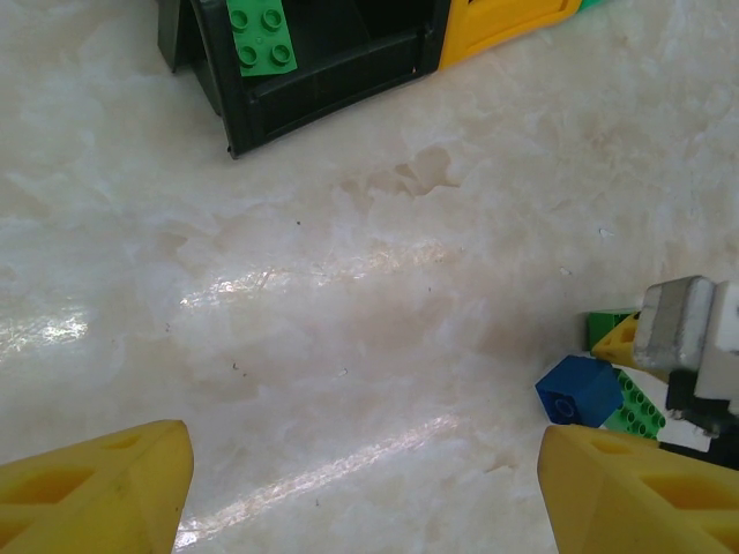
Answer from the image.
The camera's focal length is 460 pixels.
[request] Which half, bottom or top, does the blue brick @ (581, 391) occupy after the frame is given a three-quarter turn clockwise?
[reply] Top
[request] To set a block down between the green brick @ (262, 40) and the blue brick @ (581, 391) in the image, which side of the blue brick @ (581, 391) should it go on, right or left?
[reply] Left
